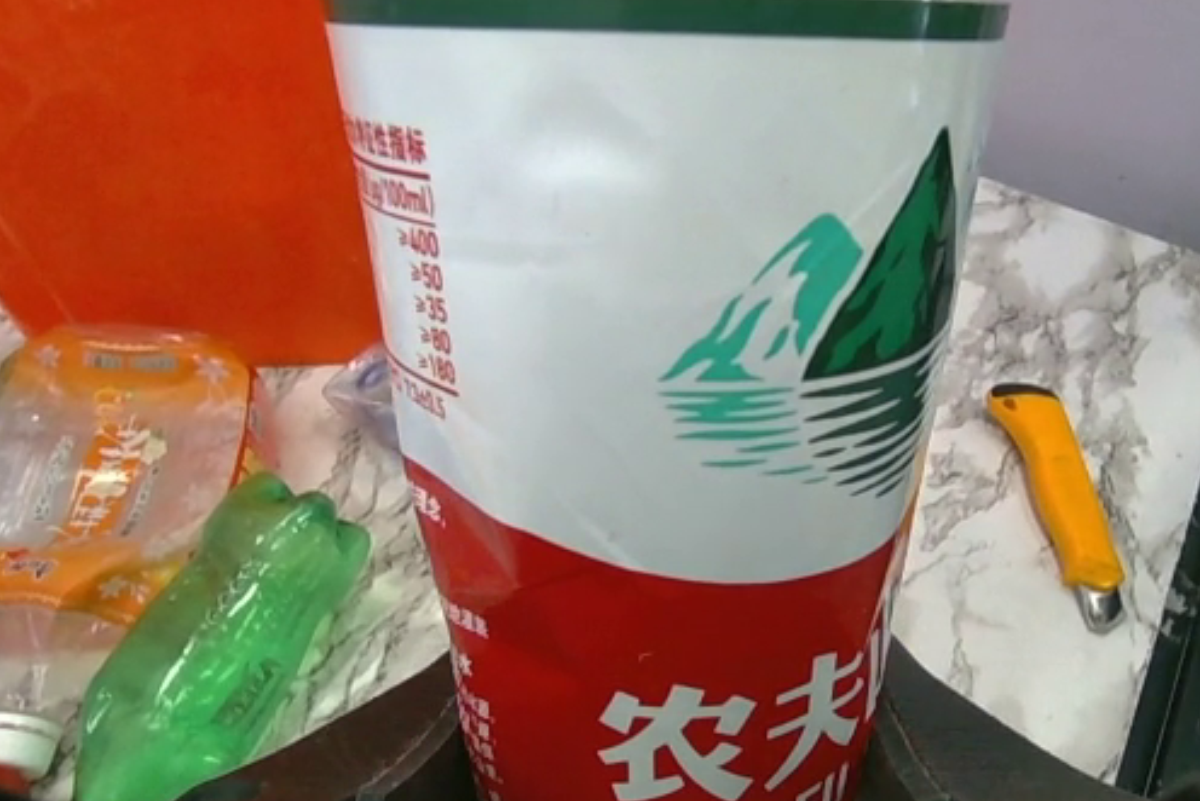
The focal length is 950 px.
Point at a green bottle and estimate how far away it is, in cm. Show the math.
Pixel: (185, 700)
Opposite edges: (144, 612), (281, 704)
Size in the image = √((281 - 144)² + (704 - 612)²) = 165 px
True size ≈ 6.0 cm
Distance = focal length · true size / size in the image = 950 · 6.0 / 165 = 34.5 cm
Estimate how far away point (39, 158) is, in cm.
39.9
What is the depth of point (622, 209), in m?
0.06
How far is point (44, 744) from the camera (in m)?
0.35
